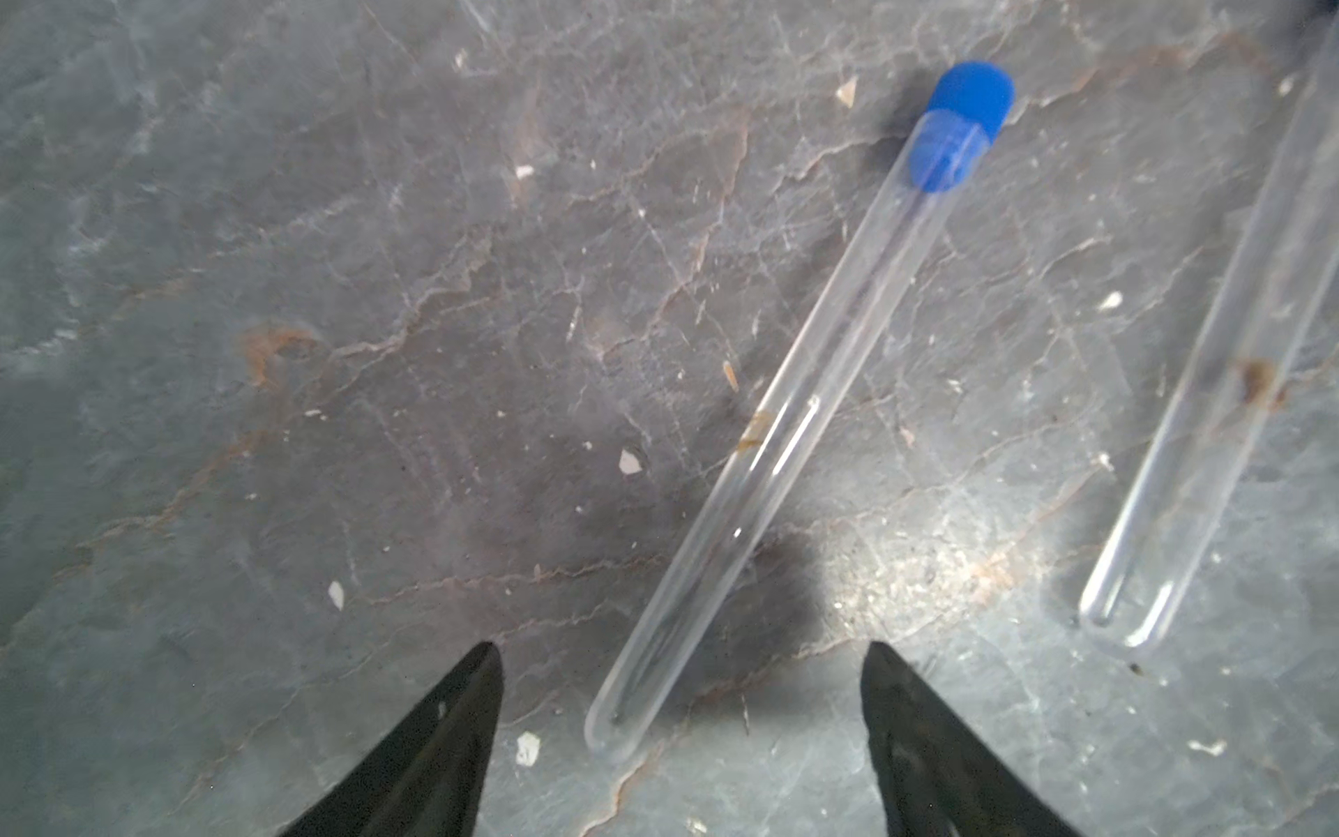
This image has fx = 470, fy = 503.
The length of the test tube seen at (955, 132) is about 17 cm.
